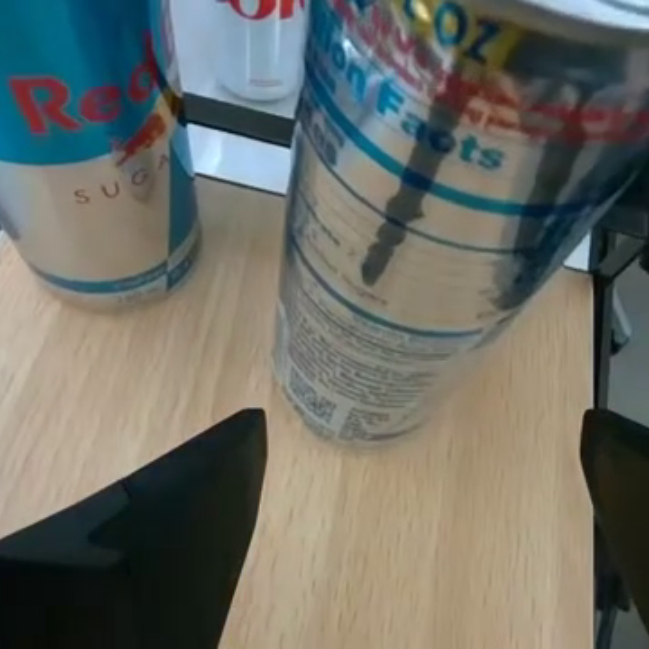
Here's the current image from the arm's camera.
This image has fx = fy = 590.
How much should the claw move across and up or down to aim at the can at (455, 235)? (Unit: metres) right 0.002, up 0.040
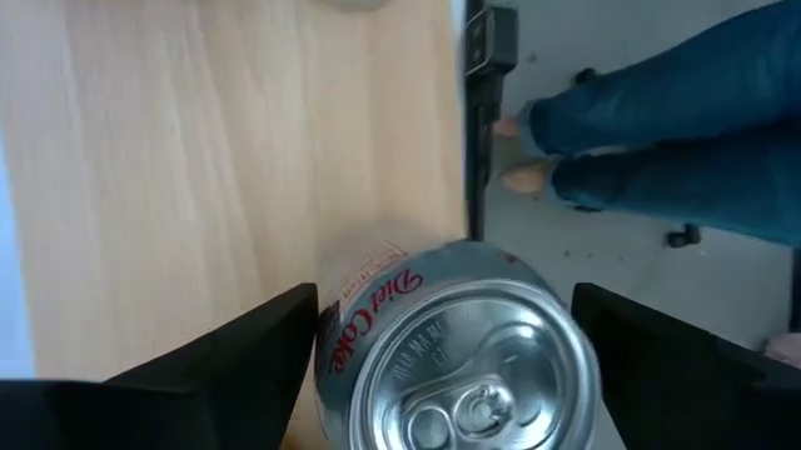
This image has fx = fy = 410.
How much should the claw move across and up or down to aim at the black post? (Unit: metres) right 0.057, up 0.020
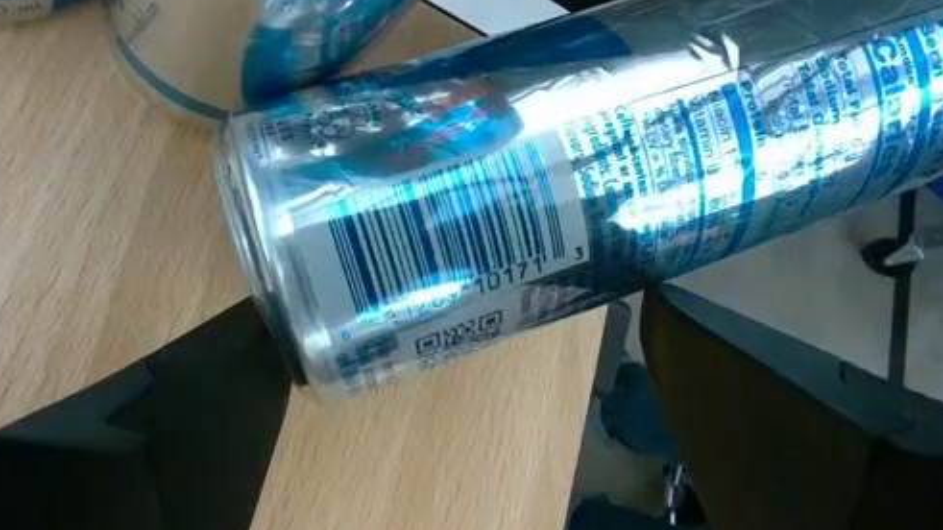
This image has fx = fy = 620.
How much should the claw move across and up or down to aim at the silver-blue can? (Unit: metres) right 0.016, up 0.028
